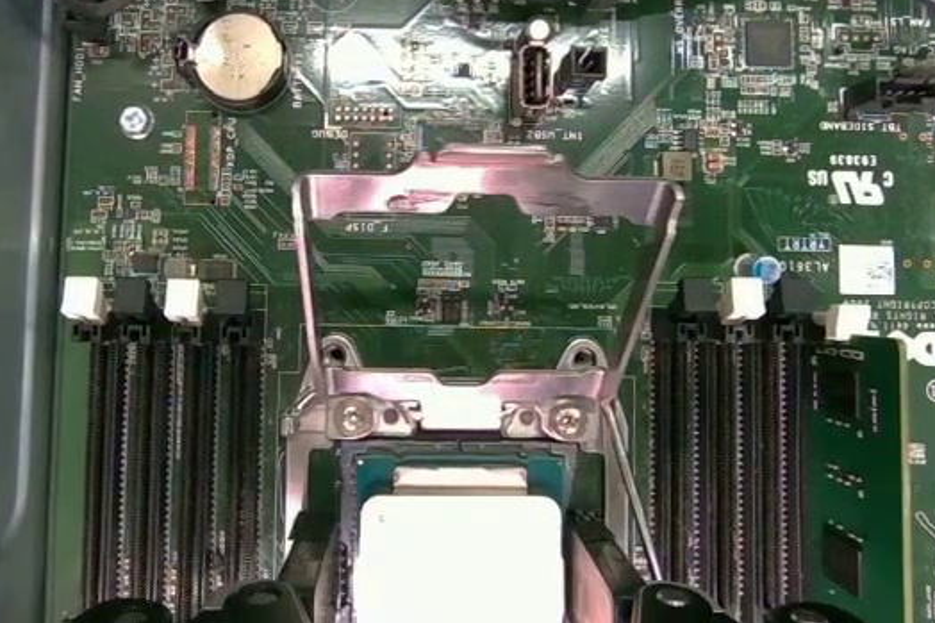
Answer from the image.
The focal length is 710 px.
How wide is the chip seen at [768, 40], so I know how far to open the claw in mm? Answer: Around 11mm.
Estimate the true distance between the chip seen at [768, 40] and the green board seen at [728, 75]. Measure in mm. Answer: Around 13mm.
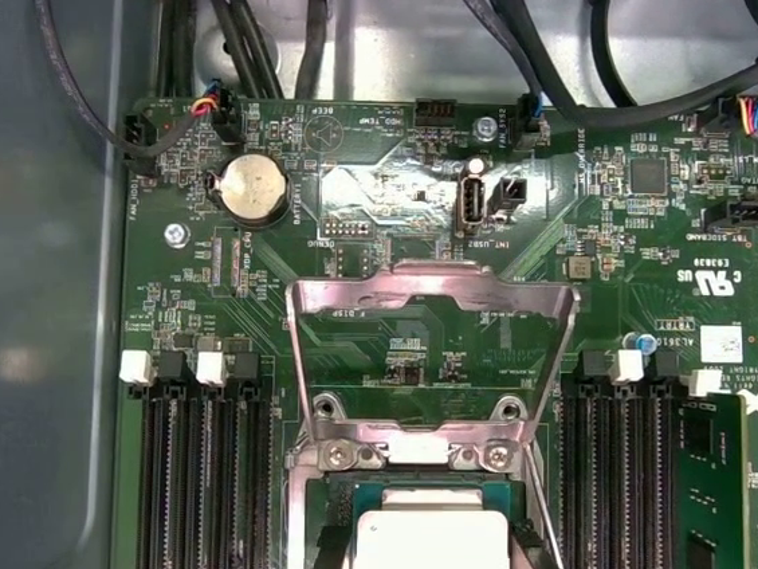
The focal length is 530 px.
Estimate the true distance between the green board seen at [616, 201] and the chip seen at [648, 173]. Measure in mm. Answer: Around 14mm.
